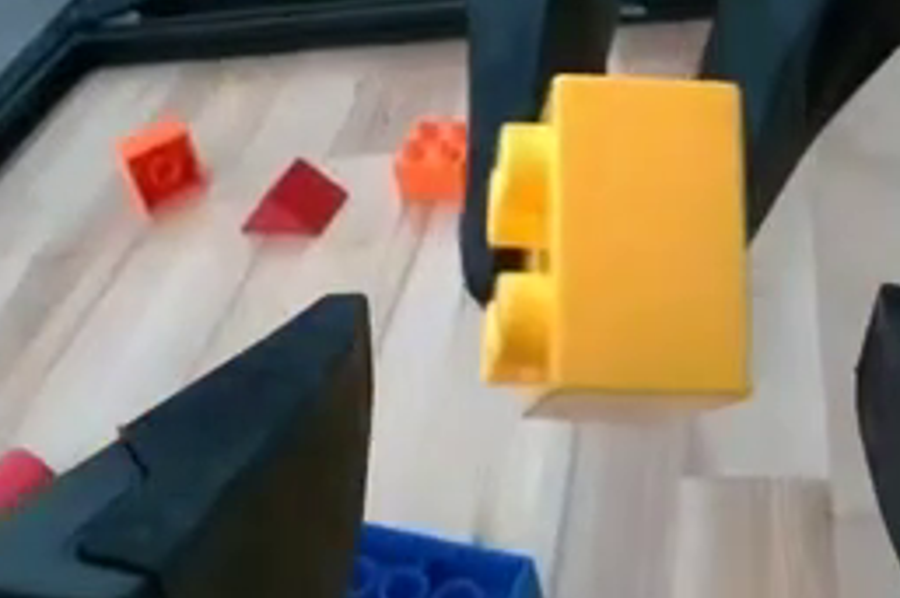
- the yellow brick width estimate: 3 centimeters.
